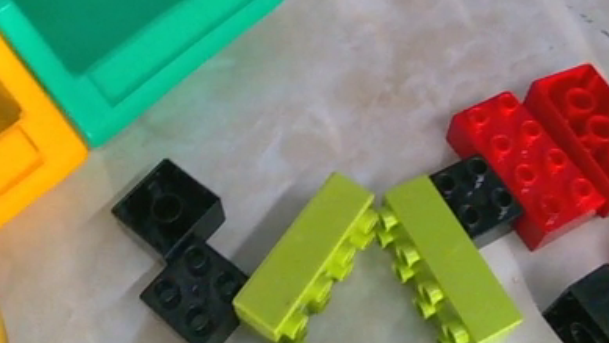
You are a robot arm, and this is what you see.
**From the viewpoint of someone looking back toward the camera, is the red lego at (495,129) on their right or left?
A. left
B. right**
A

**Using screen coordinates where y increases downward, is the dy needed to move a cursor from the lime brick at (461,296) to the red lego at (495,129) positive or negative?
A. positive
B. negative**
B

